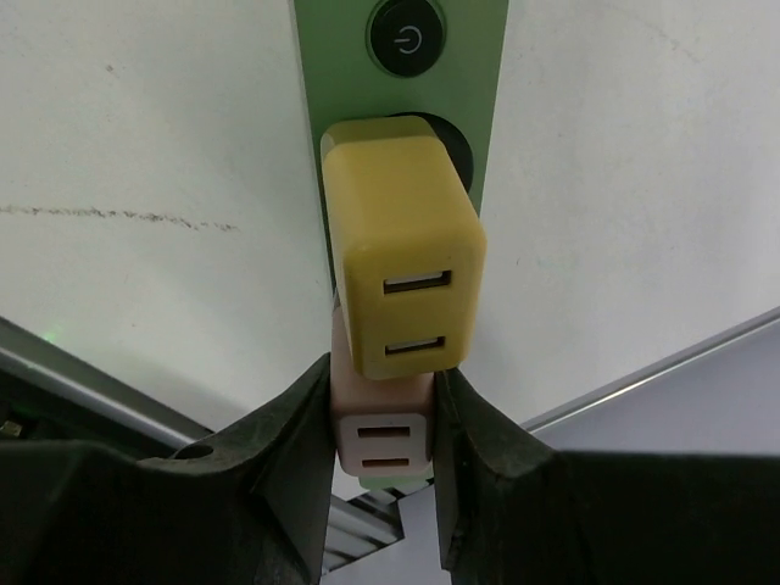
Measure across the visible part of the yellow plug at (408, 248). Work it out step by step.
Real span: about 5.5 cm
Edges: (390, 119), (426, 371)
Apparent span = sqrt((426 - 390)^2 + (371 - 119)^2) = 255 px
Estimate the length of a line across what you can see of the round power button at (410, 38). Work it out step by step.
Real span: about 1.6 cm
Edges: (369, 38), (443, 38)
Apparent span = 443 - 369 = 74 px
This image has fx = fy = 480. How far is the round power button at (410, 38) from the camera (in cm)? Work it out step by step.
Depth = focal length * real span / apparent span = 480 * 1.6 / 74 = 10.4 cm
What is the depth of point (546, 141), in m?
0.160
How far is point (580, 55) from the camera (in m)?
0.140
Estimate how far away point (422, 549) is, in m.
0.029
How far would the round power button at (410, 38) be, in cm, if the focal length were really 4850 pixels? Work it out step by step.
Depth = focal length * real span / apparent span = 4850 * 1.6 / 74 = 104.9 cm
